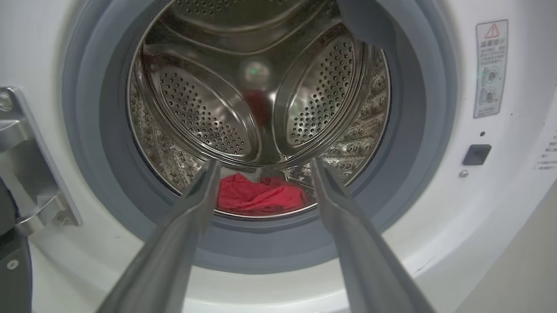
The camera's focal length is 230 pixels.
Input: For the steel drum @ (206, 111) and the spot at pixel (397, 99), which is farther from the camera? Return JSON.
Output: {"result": "steel drum @ (206, 111)"}
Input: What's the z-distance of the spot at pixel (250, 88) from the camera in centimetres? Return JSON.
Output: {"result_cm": 54.9}
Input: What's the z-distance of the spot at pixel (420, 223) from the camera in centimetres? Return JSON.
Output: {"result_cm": 27.2}
